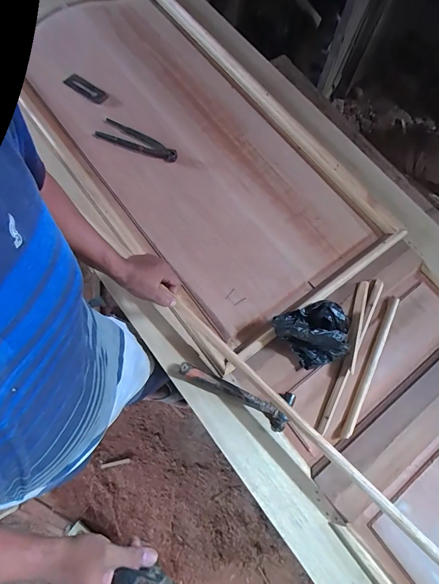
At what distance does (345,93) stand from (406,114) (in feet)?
1.40

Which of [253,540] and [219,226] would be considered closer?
[219,226]

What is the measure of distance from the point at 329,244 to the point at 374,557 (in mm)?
654

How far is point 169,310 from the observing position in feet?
2.44

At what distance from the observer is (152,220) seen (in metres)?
0.84

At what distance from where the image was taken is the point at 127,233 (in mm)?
814

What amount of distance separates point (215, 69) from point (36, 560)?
124.5cm

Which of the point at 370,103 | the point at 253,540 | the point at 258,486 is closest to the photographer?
the point at 258,486

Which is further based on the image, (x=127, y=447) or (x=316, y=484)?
(x=127, y=447)

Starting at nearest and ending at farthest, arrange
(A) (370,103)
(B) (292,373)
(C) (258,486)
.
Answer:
(C) (258,486) < (B) (292,373) < (A) (370,103)

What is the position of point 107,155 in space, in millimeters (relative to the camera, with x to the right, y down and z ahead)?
(-303, -370, 906)

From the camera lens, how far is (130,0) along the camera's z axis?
3.673 feet

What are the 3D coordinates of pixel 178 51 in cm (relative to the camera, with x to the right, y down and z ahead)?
(-13.2, -76.7, 106.9)

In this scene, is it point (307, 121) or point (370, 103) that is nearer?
point (307, 121)

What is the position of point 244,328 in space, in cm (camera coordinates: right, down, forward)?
(5.6, 8.3, 75.7)

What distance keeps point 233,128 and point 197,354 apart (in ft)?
2.16

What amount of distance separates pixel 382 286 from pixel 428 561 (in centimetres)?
54.8

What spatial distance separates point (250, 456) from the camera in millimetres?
670

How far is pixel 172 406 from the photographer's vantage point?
4.824ft

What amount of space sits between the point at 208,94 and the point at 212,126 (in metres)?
0.13

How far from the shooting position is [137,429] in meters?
1.44

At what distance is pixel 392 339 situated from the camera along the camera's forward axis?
2.543 feet

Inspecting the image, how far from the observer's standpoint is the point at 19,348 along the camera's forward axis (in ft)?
0.92
